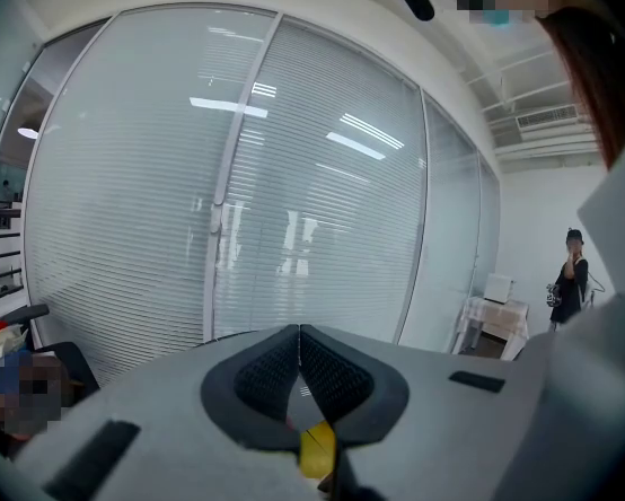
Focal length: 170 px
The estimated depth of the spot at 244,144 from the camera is 52.1 cm.
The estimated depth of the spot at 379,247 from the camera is 80.3 cm.
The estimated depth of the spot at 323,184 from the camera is 65.5 cm.
